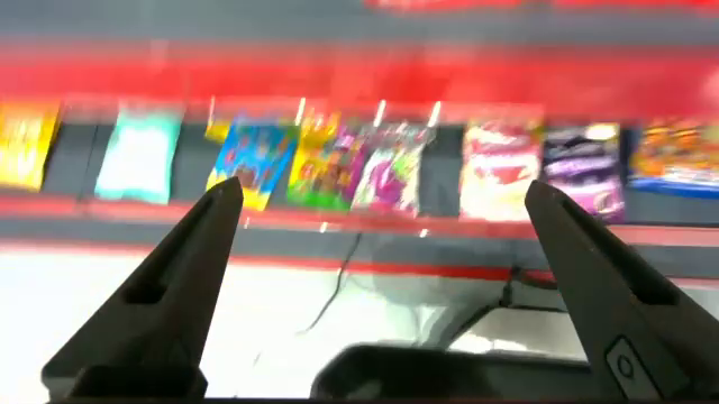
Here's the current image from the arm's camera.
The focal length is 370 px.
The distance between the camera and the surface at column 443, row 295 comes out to 102 cm.
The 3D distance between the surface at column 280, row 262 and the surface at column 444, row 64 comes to 88 cm.
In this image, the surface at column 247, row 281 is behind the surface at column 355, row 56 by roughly 86 cm.
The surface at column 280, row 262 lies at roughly 100 cm from the camera.
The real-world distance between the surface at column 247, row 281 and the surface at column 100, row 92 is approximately 89 cm.
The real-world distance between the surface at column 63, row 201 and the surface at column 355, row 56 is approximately 67 cm.
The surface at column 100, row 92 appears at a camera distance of 22 cm.
